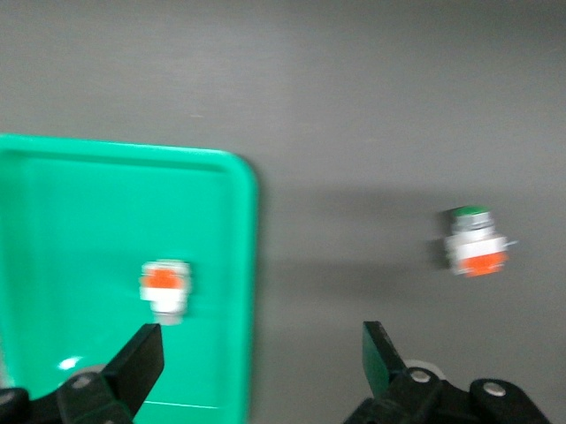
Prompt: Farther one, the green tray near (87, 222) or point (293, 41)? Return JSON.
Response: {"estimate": "green tray near (87, 222)"}

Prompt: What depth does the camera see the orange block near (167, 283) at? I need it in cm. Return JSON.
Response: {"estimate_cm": 33.7}

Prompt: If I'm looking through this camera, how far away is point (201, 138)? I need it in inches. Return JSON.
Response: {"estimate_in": 13.0}

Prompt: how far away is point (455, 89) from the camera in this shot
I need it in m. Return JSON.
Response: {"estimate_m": 0.311}

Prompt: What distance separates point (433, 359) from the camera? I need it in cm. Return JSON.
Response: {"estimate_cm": 38.1}

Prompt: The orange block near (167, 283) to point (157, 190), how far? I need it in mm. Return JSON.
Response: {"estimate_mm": 94}

